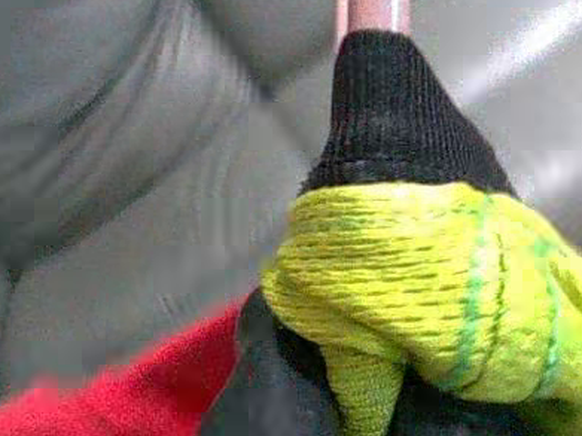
Operator: How far does the bunched green fabric @ (444, 301) lie from the point of view of this shot, in centimeters?
Robot: The bunched green fabric @ (444, 301) sits about 5.6 centimeters away.
Operator: What is the depth value of pixel (569, 398), in centimeters?
Robot: It's about 6.1 centimeters away.
Operator: Give the depth of pixel (518, 101) relative to the camera. Use centimeters.
Robot: Maybe 68.3 centimeters.
Operator: If I drew a straight line from the bunched green fabric @ (444, 301) to pixel (530, 91), how long would it be, in centimeters?
Robot: Best guess: 69.5 centimeters.
Operator: ok so pixel (439, 95) and pixel (480, 40), which one is further away from the camera in this shot
Robot: Looks like pixel (480, 40).
Operator: Say which is more distant from the camera: pixel (82, 152) or pixel (530, 91).
Robot: Pixel (82, 152), by depth.
